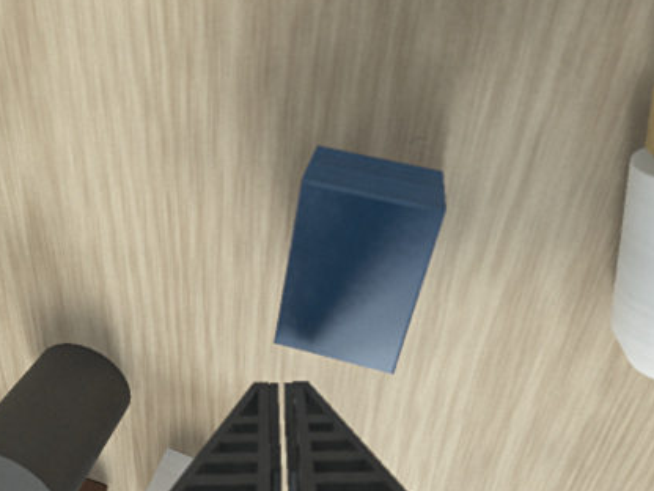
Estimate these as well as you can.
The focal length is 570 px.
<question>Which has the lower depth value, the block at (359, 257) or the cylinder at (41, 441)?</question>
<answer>the block</answer>
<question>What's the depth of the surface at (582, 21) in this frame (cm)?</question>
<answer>10 cm</answer>
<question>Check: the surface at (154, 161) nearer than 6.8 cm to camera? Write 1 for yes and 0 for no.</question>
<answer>0</answer>
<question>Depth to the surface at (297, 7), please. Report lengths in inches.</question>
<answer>4 in</answer>
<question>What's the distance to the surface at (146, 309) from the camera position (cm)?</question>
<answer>14 cm</answer>
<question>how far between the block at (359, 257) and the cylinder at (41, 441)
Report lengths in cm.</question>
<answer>9 cm</answer>
